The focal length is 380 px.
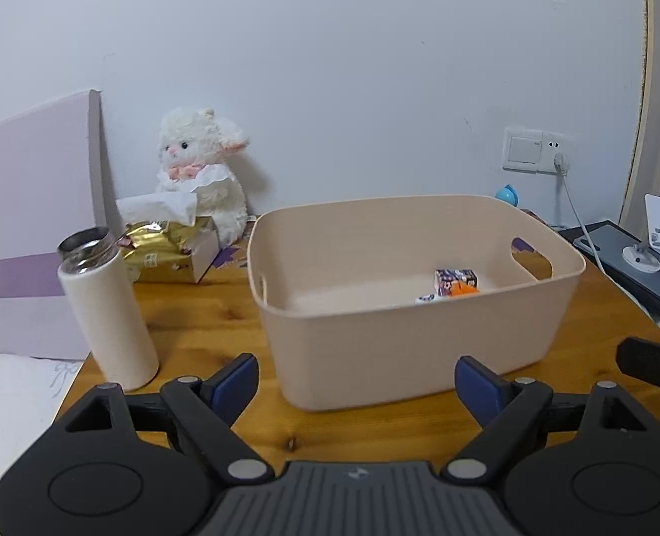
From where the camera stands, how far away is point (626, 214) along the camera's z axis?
69.4cm

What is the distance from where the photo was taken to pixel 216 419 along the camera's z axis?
0.08 metres

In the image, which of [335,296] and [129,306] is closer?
[129,306]

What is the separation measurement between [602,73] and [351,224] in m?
0.66

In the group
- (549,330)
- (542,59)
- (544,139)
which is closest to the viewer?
(549,330)

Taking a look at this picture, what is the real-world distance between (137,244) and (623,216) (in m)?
1.02

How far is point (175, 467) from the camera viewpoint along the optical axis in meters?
0.06

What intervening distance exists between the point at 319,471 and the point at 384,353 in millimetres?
195

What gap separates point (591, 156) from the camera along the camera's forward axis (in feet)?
2.10

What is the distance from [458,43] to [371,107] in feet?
0.65

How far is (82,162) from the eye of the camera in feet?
1.72

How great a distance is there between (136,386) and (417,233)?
1.129 ft

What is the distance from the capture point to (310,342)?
23.5cm

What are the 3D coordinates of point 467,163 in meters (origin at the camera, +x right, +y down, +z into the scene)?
(0.254, -0.197, 0.646)

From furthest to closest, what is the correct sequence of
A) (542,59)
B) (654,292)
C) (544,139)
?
(544,139)
(542,59)
(654,292)

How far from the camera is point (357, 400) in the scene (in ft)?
0.92

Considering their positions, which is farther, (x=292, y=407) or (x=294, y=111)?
(x=294, y=111)

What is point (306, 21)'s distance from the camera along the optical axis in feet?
1.67

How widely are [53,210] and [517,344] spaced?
736mm

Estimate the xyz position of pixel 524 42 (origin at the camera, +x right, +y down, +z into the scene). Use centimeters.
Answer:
(34.9, -41.8, 52.6)

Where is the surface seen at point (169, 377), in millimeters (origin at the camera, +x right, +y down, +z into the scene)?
(-157, 106, 329)

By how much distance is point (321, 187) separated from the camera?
658 mm

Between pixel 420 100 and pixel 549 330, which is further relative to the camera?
pixel 420 100
